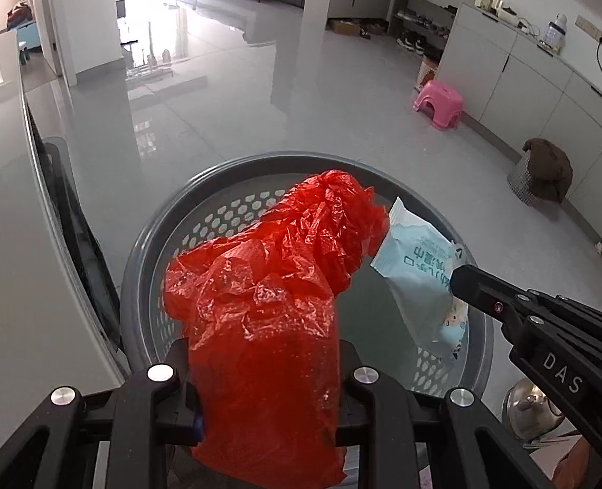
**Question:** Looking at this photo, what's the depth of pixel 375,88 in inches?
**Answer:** approximately 81.0 inches

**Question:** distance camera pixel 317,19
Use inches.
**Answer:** approximately 112.0 inches

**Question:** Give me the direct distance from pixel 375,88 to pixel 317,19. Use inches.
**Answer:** approximately 60.7 inches

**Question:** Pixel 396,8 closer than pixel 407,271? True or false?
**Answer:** false

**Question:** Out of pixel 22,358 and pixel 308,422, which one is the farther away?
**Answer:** pixel 22,358

